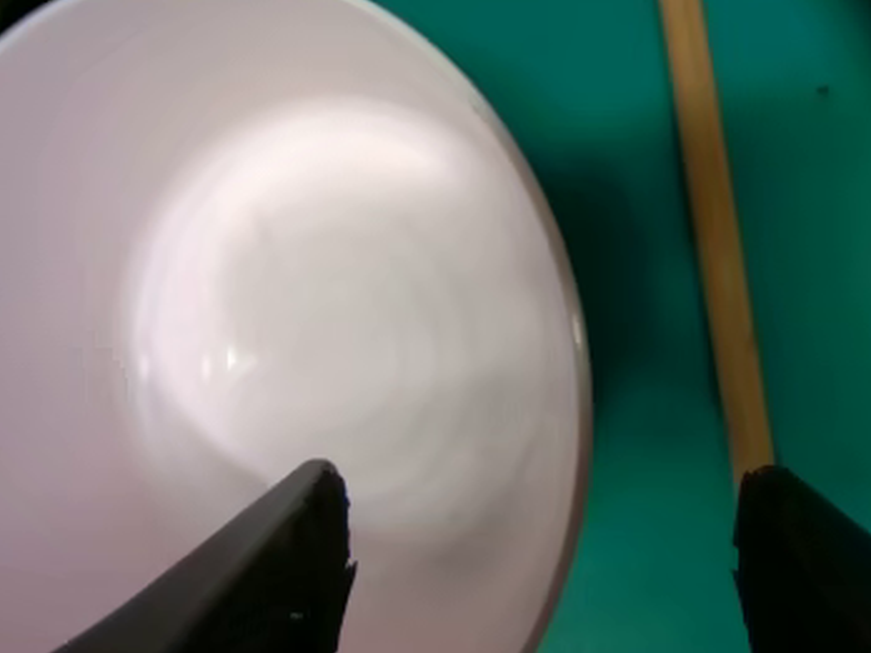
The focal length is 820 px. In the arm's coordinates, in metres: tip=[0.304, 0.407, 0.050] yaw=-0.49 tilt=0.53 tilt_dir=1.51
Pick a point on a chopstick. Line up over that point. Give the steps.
Chopstick: at (734, 346)
Where the gripper would land: (546, 497)
Error right in the picture ≈ 0.022 m
Error up in the picture ≈ 0.014 m
Picture right, in the arm's axes = (cos(yaw), sin(yaw)) = (cos(-0.49), sin(-0.49)) = (0.882, -0.471)
Picture up, in the arm's axes = (-sin(yaw), cos(yaw)) = (0.471, 0.882)
Move = error right × picture right + error up × picture up = 0.022 × (0.882, -0.471) + 0.014 × (0.471, 0.882) = (0.026, 0.002) m
New position = tip + move = (0.304, 0.407) + (0.026, 0.002) = (0.330, 0.409) m
Distance to move = √(0.026² + 0.002²) = 0.026 m
Lined up already (within 0.02 m)? 0.026 ≥ 0.02, so no
